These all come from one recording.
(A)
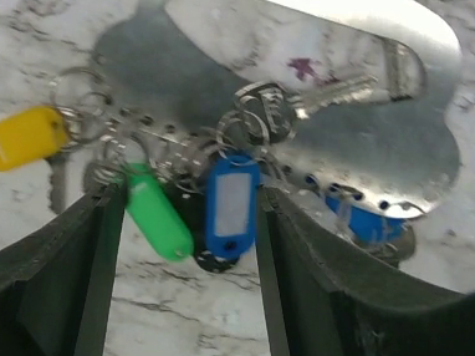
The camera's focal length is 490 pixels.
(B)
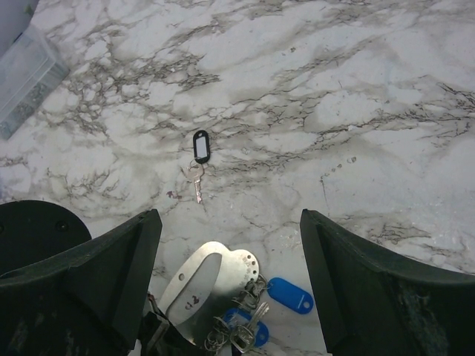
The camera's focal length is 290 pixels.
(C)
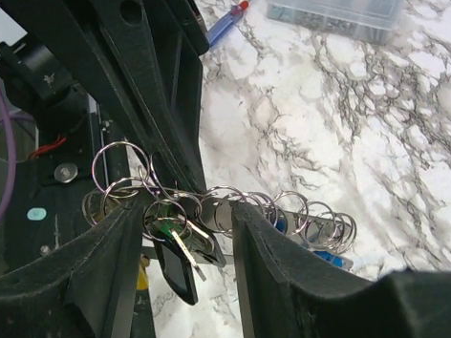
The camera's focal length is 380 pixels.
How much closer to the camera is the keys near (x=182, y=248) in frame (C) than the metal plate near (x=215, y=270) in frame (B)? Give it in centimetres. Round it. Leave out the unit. 17
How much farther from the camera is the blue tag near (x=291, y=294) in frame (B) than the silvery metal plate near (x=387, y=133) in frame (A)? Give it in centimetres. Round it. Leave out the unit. 10
